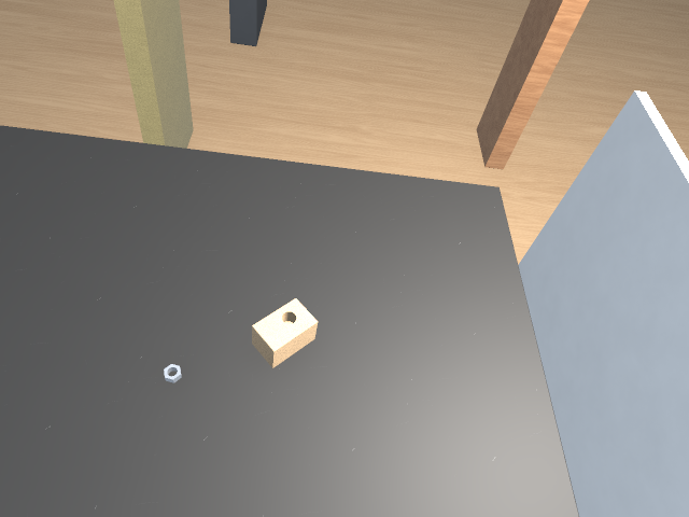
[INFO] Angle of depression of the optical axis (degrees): 51
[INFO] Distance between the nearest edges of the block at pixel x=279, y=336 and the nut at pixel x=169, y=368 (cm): 10
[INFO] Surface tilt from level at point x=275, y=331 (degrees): 0
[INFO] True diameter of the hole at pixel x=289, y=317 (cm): 2
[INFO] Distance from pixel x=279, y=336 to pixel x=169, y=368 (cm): 14
